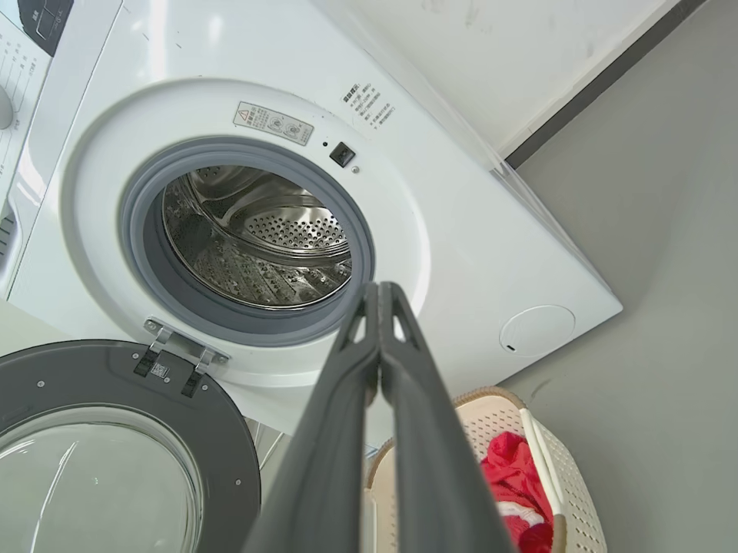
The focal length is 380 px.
So how far is the spot at pixel 648,177 from the spot at pixel 737,529, in mm?
Answer: 557
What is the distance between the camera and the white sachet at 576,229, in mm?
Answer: not in this picture
At what distance from the camera does the door at 68,452 appear, in mm?
Answer: 476
